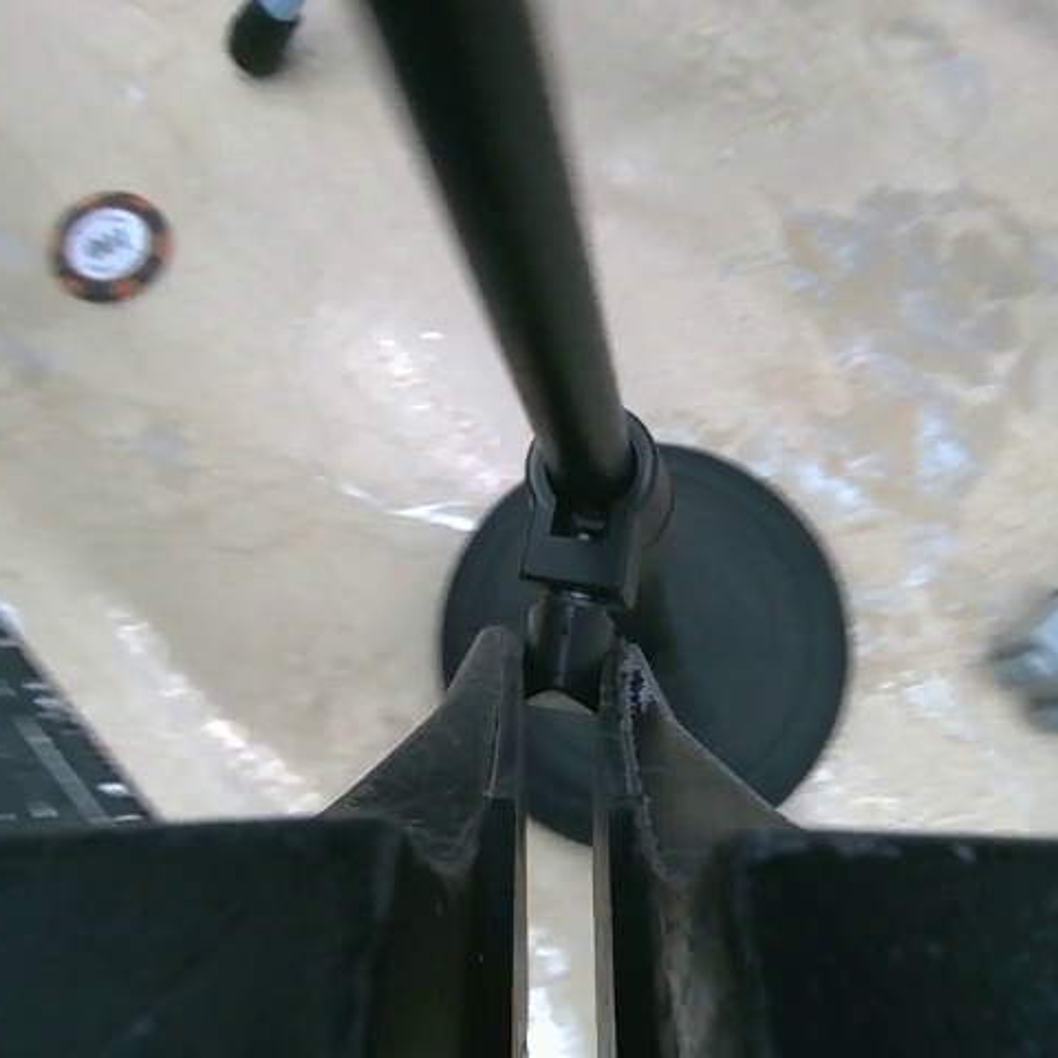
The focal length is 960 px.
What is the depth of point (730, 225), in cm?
30.9
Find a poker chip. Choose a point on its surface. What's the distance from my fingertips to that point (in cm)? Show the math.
Where the fingertips would meet: at (558, 712), depth ≈ 14.8 cm
Poker chip: at (109, 252), depth ≈ 31.5 cm
Forward = object depth - fingertip depth = 31.5 - 14.8 = 16.7 cm
Right of the fingertips ≈ -15.1 cm
Down from the fingertips ≈ -12.2 cm
Distance = √(forward² + right² + down²) = √(16.7² + (-15.1)² + (-12.2)²) = 25.6 cm
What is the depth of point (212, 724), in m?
0.277
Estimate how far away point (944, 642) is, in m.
0.272
